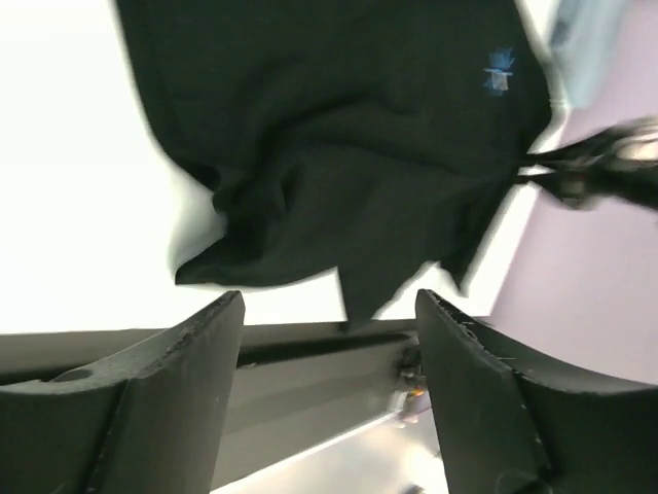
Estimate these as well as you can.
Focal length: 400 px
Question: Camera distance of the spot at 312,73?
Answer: It's about 25.2 centimetres away.

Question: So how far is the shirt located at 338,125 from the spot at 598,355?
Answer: They're about 75.0 centimetres apart.

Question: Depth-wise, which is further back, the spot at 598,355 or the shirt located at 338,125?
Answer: The spot at 598,355 is further away.

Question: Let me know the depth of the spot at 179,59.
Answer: I'd say 20.1 centimetres.

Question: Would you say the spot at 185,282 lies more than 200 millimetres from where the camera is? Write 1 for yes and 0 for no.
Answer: 1

